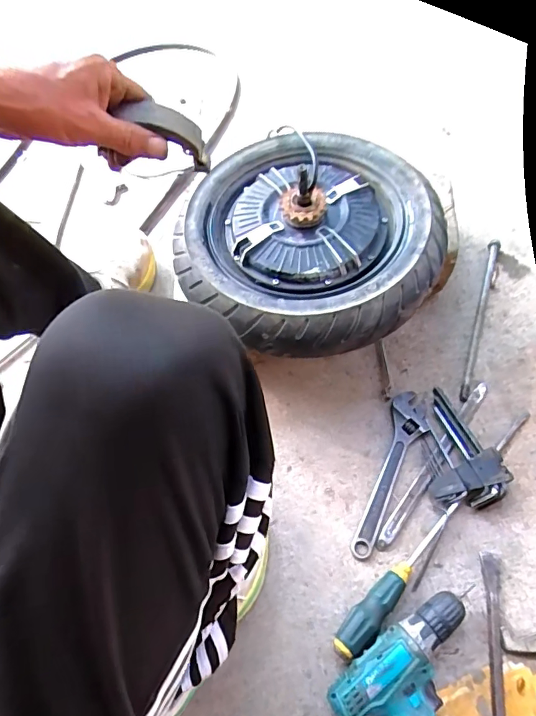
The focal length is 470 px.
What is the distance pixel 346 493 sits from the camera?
650mm

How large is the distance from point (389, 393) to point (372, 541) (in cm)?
21.5

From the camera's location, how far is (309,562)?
60.9 cm

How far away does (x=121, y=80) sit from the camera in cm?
35.4

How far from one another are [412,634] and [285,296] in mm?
421

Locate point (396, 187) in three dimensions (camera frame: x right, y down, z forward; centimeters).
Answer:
(18.3, -24.2, 66.8)

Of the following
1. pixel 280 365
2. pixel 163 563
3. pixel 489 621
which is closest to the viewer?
pixel 163 563

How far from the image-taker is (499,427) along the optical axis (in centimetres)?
68.5

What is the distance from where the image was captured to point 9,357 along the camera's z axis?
760 millimetres

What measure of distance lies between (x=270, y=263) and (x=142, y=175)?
46.5 cm

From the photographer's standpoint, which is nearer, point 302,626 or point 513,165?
point 302,626

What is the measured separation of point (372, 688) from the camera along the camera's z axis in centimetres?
50.5

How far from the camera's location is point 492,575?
58.3cm

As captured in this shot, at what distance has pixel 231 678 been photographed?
55.9cm

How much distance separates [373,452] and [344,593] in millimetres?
188

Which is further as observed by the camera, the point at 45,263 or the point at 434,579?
the point at 434,579

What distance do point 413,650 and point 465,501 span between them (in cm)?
19.8

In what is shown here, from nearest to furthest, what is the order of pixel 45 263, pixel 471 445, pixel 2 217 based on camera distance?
pixel 2 217 < pixel 45 263 < pixel 471 445

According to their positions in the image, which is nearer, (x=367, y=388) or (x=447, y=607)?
(x=447, y=607)

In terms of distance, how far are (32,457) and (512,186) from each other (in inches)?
49.42

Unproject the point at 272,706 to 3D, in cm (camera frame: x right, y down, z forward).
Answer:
(0.5, 40.4, 54.4)

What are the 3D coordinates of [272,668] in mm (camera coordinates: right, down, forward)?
(5, 370, 560)

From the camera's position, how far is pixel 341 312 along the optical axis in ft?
1.87
